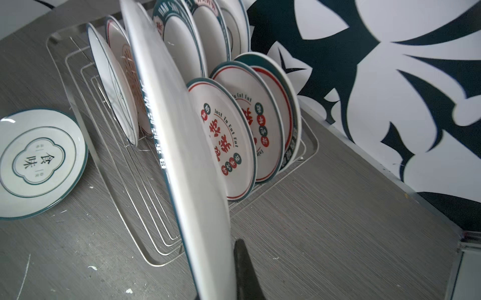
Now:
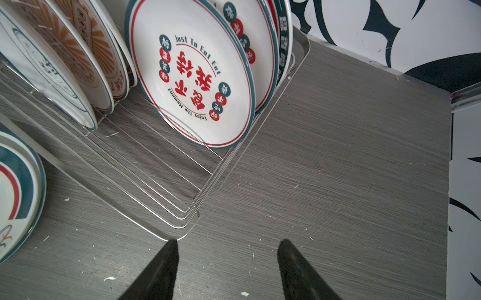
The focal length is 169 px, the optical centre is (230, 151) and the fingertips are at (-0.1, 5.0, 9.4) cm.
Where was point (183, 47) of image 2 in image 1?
[217, 118]
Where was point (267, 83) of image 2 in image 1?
[272, 166]
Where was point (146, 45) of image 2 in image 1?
[194, 104]
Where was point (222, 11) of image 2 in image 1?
[254, 106]
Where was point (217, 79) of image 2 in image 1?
[234, 149]
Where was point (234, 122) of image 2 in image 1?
[238, 184]
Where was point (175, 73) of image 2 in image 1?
[207, 129]
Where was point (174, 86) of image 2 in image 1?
[203, 136]
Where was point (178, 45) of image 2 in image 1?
[215, 115]
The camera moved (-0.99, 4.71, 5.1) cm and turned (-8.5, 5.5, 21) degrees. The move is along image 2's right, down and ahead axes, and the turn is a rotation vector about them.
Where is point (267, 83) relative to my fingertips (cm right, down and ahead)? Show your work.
Same point in image 1: (272, 166)
Lens distortion: small, but non-square pixels can throw off triangulation
Depth ~ 21.2 cm
Right of the camera ~ 4.6 cm
Down from the camera ~ -8.0 cm
From the fingertips = (right, down, depth) - fingertips = (4.6, -8.0, 21.2) - (-0.1, 5.0, 9.4) = (4.7, -13.0, 11.8) cm
Between the fingers? no
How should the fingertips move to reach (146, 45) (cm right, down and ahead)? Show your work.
Same point in image 1: (194, 104)
Lens distortion: small
Corrected for the turn = (194, 104) rotated by (8.5, -5.5, -21) degrees = (154, 95)
Disparity in y = 95 - 45 = 50 px
Pixels from centre = 95 - 151 = -56 px
Depth = (focal length * move down - pixels from centre * move ahead) / disparity = (169 * 4.71 - (-56) * 5.1) / 50 = (795.99 - (-285.6)) / 50 = 1081.59 / 50 = 21.6 cm
Right of the camera ~ -10.7 cm
Down from the camera ~ -12.8 cm
From the fingertips = (right, down, depth) - fingertips = (-10.7, -12.8, 21.6) - (-0.1, 5.0, 9.4) = (-10.6, -17.8, 12.2) cm
Between the fingers? no
